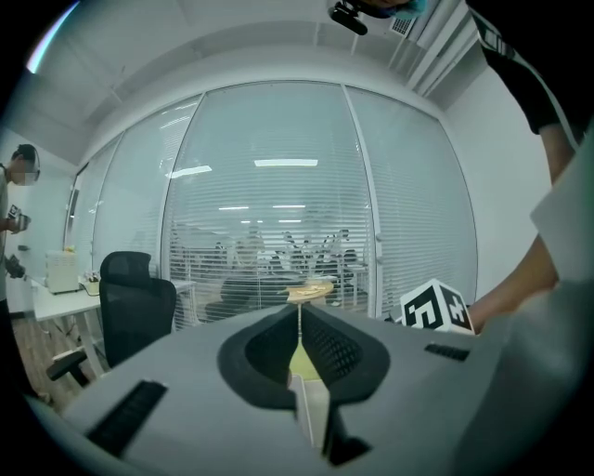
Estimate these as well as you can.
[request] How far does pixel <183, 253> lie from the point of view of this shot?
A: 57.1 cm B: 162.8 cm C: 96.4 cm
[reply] A
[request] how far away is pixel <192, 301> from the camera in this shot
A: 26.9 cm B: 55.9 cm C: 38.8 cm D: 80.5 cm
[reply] B
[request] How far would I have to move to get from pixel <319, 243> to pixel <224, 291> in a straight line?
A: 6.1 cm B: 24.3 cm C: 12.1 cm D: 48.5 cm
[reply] D
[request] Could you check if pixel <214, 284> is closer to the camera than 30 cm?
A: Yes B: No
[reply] B
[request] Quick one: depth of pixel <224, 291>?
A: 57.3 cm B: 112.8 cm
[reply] A
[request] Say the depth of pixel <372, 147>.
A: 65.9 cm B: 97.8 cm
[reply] A
